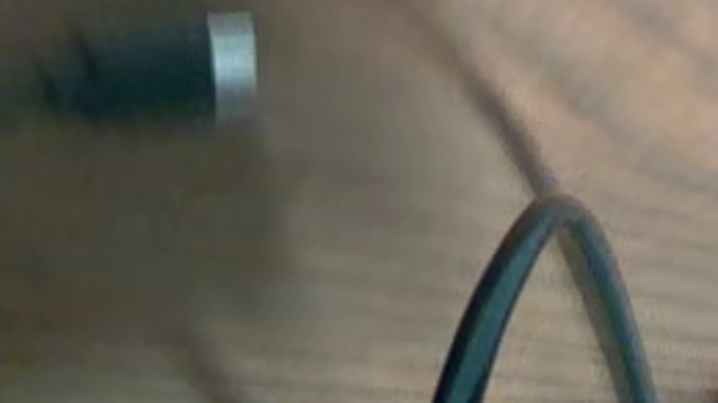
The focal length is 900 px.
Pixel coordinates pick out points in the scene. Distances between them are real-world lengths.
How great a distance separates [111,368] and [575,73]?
0.301ft

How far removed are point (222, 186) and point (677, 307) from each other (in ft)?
0.341

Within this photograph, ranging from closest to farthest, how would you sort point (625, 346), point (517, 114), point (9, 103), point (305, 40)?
1. point (9, 103)
2. point (305, 40)
3. point (517, 114)
4. point (625, 346)

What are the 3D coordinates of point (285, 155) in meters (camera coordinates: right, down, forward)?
(-0.010, -0.006, 0.128)

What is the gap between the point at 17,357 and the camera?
109mm

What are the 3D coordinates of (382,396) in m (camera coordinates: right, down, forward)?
(0.004, 0.031, 0.141)

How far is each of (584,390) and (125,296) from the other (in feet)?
0.300

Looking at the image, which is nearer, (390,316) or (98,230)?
(98,230)

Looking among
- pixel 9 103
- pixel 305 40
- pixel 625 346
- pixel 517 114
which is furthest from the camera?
pixel 625 346

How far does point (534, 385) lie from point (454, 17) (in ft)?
0.214

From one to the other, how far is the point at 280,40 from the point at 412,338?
5.1 centimetres

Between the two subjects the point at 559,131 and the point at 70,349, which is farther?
the point at 559,131

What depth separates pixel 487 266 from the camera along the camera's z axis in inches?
5.80

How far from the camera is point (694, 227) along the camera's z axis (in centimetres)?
18.1

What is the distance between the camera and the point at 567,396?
0.164m

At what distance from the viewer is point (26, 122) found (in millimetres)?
108

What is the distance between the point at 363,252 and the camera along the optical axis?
136 mm

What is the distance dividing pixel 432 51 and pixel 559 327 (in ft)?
0.183

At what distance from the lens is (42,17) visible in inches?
4.27

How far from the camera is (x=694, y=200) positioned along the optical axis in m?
0.180

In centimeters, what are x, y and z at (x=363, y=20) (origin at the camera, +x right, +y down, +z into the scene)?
(0.1, -2.5, 13.3)

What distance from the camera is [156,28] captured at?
116 millimetres

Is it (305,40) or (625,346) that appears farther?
(625,346)
